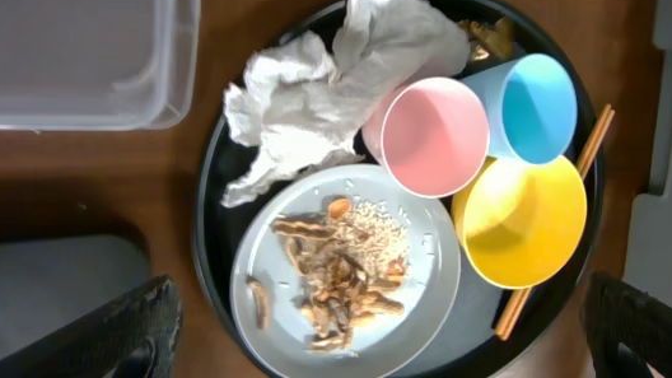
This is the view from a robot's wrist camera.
Once the picture is given a quarter turn to the right, is the white tissue positioned lower or higher than the pink cup? -> higher
Should a gripper that must stay clear of the pink cup avoid moving left from the white tissue, as seen by the camera? -> no
